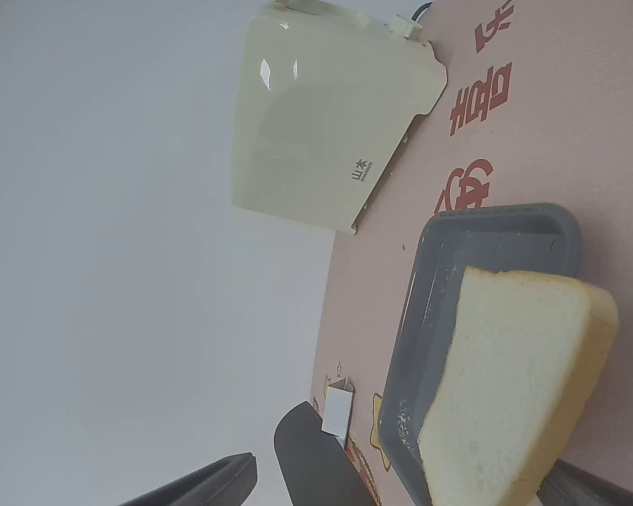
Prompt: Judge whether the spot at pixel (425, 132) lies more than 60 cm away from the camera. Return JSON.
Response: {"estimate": false}

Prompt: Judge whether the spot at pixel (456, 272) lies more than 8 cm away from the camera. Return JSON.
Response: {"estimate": true}

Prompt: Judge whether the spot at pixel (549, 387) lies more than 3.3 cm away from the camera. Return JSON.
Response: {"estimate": true}

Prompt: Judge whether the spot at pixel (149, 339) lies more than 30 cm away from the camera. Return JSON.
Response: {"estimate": true}

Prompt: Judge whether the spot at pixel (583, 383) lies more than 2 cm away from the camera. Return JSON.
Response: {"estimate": true}

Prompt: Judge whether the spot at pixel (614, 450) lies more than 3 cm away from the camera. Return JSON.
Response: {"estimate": true}

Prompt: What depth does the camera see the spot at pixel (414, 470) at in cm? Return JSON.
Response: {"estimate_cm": 12.6}

